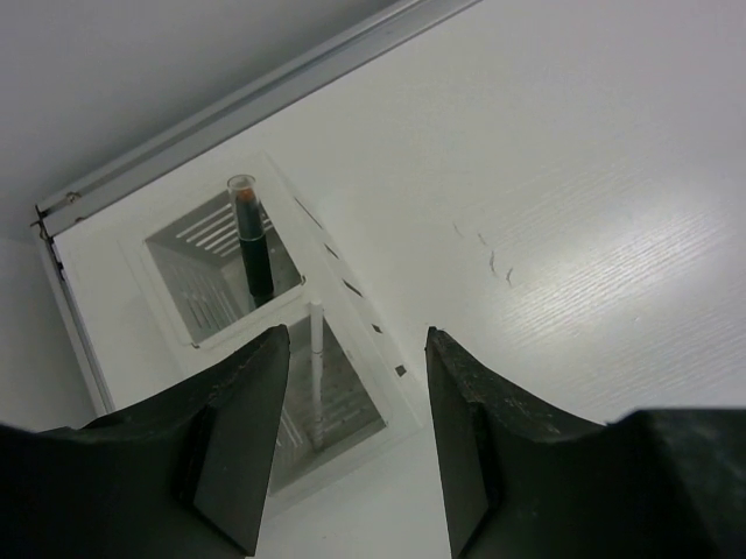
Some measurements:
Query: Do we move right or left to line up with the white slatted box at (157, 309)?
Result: Left.
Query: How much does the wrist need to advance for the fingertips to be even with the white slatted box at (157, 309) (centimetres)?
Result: 7.8 centimetres.
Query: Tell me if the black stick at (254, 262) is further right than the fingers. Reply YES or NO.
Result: NO.
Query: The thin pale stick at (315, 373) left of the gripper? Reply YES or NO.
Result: YES.
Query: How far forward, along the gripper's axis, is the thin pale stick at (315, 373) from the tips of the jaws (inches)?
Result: 2.3 inches.
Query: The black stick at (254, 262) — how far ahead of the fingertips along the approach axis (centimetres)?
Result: 11.3 centimetres.
